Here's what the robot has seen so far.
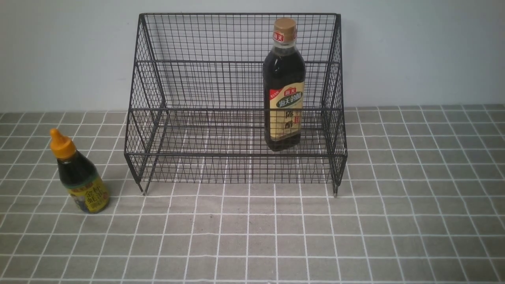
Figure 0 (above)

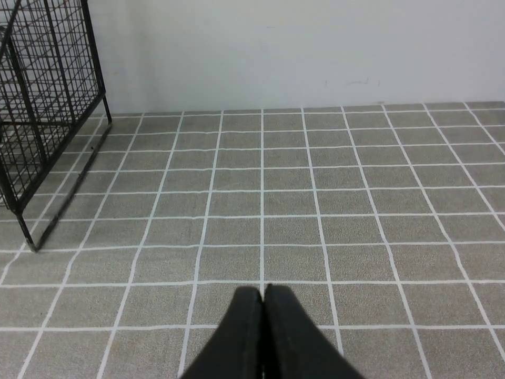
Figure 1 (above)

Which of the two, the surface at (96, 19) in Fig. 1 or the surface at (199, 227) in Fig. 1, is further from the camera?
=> the surface at (96, 19) in Fig. 1
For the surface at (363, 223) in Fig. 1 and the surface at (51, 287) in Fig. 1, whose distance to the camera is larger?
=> the surface at (363, 223) in Fig. 1
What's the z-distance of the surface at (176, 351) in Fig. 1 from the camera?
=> 30.4 cm
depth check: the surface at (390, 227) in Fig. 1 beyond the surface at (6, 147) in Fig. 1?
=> no
